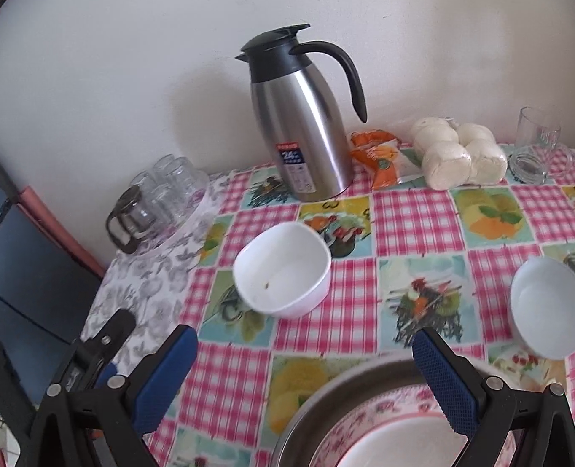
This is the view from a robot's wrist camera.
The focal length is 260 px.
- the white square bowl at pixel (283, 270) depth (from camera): 0.355 metres
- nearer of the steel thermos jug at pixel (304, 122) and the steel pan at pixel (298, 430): the steel pan
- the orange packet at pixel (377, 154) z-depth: 0.387 metres
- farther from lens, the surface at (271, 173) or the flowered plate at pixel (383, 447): the surface at (271, 173)
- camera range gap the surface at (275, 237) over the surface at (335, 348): 0.066 metres
